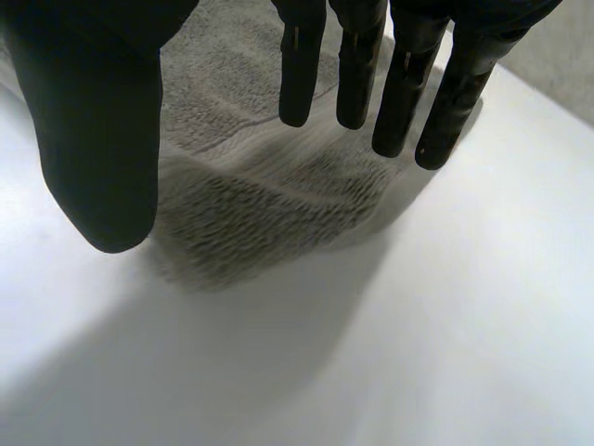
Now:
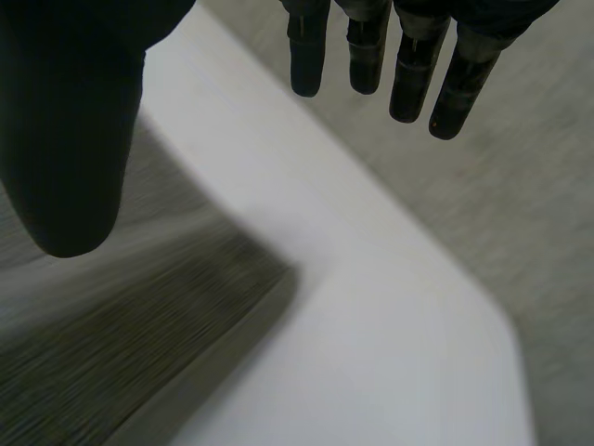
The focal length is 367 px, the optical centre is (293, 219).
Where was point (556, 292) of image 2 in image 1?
out of view
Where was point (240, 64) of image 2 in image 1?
out of view
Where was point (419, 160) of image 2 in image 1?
[574, 16]
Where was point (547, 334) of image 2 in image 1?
out of view
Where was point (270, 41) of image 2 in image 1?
out of view
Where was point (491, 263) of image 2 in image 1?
out of view
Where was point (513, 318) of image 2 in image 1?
out of view
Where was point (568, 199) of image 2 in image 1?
out of view
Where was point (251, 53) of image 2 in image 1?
out of view
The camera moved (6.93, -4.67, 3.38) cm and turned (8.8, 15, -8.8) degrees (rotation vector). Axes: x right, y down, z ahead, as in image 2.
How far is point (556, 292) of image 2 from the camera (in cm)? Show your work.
In image 1: out of view, so can't triangulate
Depth ~ 55.7 cm
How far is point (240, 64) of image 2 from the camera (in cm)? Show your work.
In image 1: out of view, so can't triangulate
Depth ~ 61.1 cm
